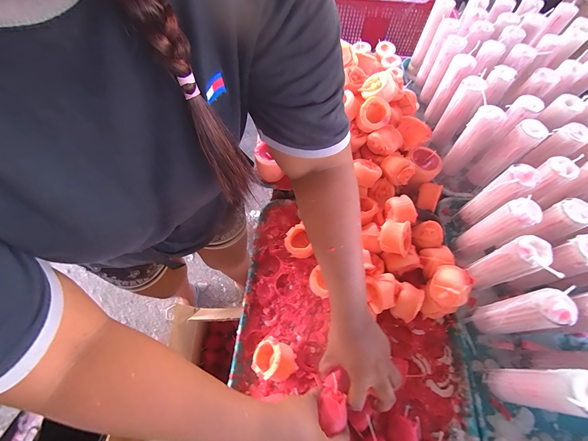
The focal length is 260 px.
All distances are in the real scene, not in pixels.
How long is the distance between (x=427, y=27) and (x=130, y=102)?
70.7 cm

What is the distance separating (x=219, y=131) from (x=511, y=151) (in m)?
0.48

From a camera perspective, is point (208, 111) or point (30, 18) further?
point (208, 111)

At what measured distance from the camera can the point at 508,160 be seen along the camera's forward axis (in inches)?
17.69

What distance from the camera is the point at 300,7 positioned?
187 mm

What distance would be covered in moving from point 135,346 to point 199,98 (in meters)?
0.24

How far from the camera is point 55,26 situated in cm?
14.0

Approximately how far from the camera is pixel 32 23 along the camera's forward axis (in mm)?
135

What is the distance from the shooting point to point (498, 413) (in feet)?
1.25

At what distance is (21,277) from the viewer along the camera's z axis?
0.18 metres

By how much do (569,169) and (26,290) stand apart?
620 mm

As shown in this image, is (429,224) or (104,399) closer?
(104,399)

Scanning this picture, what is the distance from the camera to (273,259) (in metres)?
0.48

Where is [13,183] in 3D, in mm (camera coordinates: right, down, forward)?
(-167, -22, 156)

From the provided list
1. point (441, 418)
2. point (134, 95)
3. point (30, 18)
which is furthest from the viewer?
point (441, 418)

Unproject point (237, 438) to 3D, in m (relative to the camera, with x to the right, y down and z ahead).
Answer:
(-0.057, 0.219, 0.264)

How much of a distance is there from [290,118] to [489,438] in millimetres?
493

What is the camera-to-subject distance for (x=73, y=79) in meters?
0.15

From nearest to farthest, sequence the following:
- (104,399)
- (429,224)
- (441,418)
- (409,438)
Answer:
(104,399) → (409,438) → (441,418) → (429,224)

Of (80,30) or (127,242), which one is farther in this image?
(127,242)

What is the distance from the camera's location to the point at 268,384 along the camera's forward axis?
1.315ft

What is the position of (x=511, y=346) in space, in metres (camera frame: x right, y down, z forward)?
(0.345, 0.199, 0.418)

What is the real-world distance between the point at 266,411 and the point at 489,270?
35.7 centimetres
